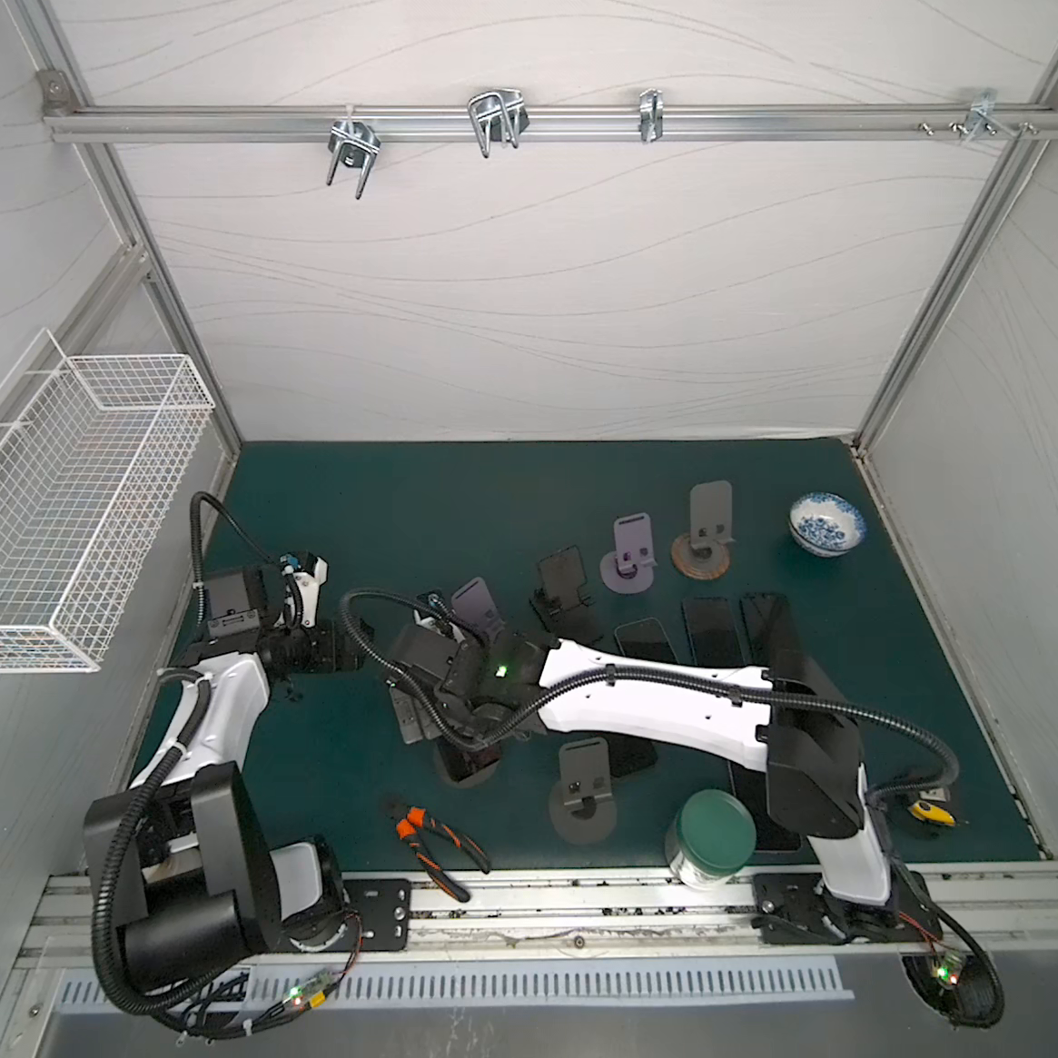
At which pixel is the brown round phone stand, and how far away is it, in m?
(704, 553), 1.073 m
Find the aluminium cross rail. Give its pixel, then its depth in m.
(61, 122), 0.787 m
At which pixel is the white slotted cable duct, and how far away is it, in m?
(320, 992), 0.695 m
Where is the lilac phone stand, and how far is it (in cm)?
(628, 569), 102.3 cm
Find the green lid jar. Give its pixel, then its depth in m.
(713, 834), 0.713 m
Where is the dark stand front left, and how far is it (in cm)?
(478, 778), 82.7 cm
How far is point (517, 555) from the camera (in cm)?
91.1
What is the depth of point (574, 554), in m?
0.94
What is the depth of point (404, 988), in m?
0.71
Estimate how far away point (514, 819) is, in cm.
81.8
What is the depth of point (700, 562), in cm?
107.0
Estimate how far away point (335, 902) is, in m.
0.68
